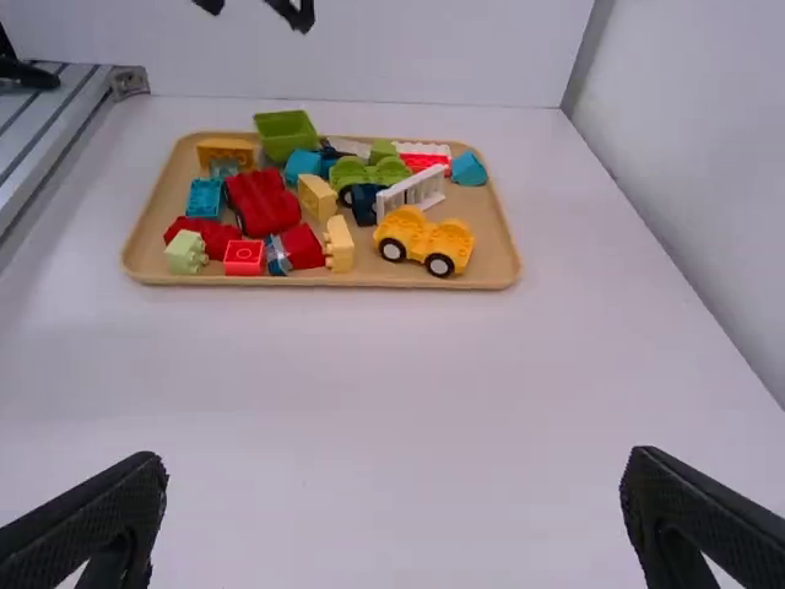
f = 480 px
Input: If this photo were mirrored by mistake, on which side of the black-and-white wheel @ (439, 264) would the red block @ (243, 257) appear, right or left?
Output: Right.
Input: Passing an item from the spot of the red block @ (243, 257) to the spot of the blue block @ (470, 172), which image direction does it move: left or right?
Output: Right.
